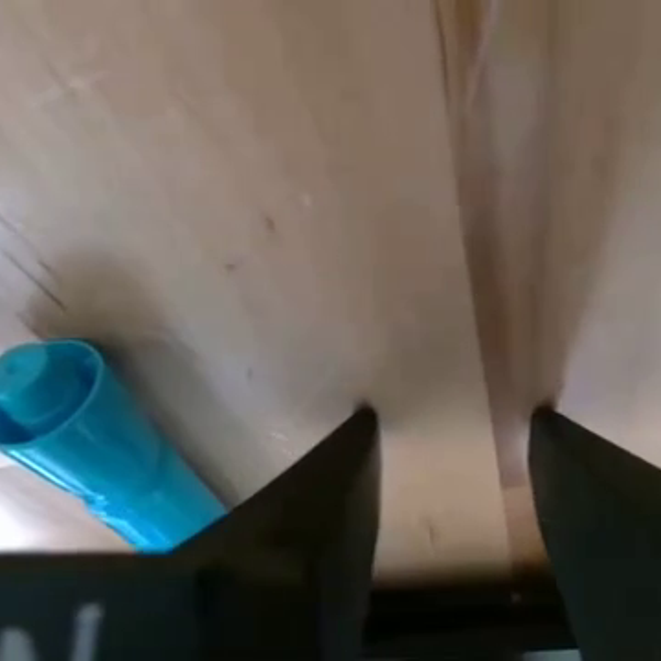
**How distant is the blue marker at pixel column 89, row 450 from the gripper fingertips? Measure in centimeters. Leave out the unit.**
6.1

